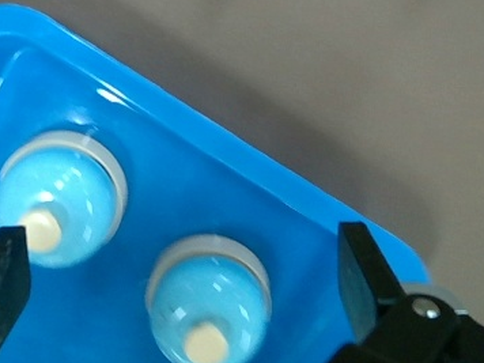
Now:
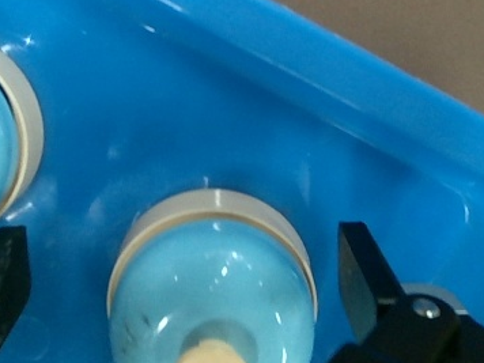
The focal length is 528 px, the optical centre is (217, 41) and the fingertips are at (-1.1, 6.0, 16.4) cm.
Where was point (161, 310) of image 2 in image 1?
[181, 306]
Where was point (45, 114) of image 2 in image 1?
[128, 180]
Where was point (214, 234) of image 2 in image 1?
[212, 264]
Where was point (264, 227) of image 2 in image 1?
[241, 262]
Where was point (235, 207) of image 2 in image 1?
[226, 249]
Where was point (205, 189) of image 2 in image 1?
[209, 233]
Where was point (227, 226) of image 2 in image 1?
[220, 260]
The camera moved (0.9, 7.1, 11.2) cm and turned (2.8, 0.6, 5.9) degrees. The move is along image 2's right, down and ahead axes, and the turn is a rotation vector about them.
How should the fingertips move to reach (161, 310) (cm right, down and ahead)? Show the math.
In image 1: (181, 306)
Lens distortion: small
Corrected for the turn = (181, 306) rotated by (-2.8, -0.6, -5.9) degrees = (204, 342)
Disparity in x = 204 - 161 = 43 px
Pixels from centre = 204 - 217 = -13 px
Depth = (focal length * move right - pixels from centre * move ahead) / disparity = (528 * 0.9 - (-13) * 11.2) / 43 = (475.2 - (-145.6)) / 43 = 620.8 / 43 = 14.4 cm
Right of the camera = (x - centre x) * depth / focal length = (161 - 217) * 14.4 / 528 = -1.5 cm
Down from the camera = (y - centre y) * depth / focal length = (310 - 41) * 14.4 / 528 = 7.3 cm
Offset = (right, down, depth) - fingertips = (-1.5, 7.3, 14.4) - (-1.1, 6.0, 16.4) = (-0.4, 1.3, -2.0) cm
Would closing now pinch that exact spot? maybe
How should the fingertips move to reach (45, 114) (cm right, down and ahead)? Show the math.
In image 1: (128, 180)
Lens distortion: small
Corrected for the turn = (128, 180) rotated by (-2.8, -0.6, -5.9) degrees = (137, 217)
Disparity in y = 217 - 114 = 103 px
Pixels from centre = 217 - 41 = 176 px
Depth = (focal length * move down - pixels from centre * move ahead) / disparity = (528 * 7.1 - 176 * 11.2) / 103 = (3748.8 - 1971.2) / 103 = 1777.6 / 103 = 17.3 cm
Right of the camera = (x - centre x) * depth / focal length = (45 - 217) * 17.3 / 528 = -5.6 cm
Down from the camera = (y - centre y) * depth / focal length = (114 - 41) * 17.3 / 528 = 2.4 cm
Offset = (right, down, depth) - fingertips = (-5.6, 2.4, 17.3) - (-1.1, 6.0, 16.4) = (-4.5, -3.6, 0.9) cm
Would closing now pinch that exact spot? no
